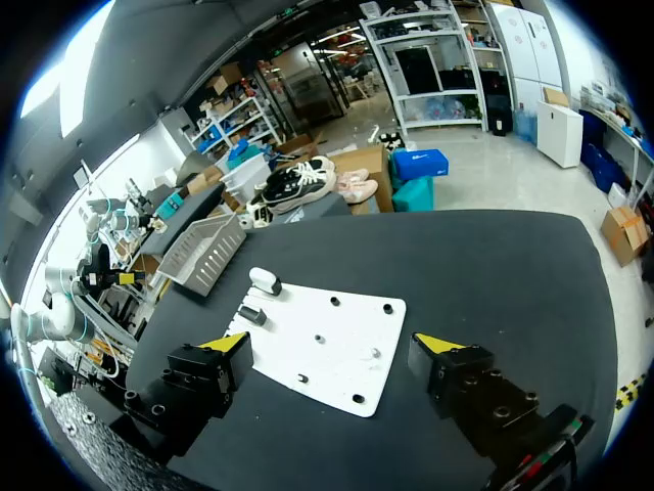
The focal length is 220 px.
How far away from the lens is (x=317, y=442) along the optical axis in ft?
0.626

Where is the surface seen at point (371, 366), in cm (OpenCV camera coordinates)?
(4.8, 13.2, 23.2)

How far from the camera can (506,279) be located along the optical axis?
0.228m

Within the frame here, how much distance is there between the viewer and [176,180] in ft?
11.129

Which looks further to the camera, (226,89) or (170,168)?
(170,168)

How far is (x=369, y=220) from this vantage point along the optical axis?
422 millimetres

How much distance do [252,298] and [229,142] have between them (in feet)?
13.948

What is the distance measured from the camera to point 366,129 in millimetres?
3149

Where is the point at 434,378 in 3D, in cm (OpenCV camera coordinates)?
(4.3, 5.1, 7.2)

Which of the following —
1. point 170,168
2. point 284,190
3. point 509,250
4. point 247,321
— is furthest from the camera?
point 170,168

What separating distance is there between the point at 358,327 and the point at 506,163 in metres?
2.254

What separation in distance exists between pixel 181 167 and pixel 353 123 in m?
3.602

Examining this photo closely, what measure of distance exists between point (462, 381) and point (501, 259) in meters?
0.285

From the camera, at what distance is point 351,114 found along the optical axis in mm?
4371

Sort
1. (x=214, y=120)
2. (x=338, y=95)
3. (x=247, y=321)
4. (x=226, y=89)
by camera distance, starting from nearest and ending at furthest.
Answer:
(x=247, y=321), (x=226, y=89), (x=214, y=120), (x=338, y=95)

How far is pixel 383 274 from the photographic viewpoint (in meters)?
0.324

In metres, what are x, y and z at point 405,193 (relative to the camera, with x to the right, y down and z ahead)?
(0.421, -0.361, 1.148)

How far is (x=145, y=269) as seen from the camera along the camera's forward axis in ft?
8.107

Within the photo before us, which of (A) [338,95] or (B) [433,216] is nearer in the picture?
(B) [433,216]

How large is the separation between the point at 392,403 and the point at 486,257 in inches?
9.54

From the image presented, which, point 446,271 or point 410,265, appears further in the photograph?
point 410,265

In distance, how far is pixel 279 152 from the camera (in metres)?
2.757

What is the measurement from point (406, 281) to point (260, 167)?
189.2cm
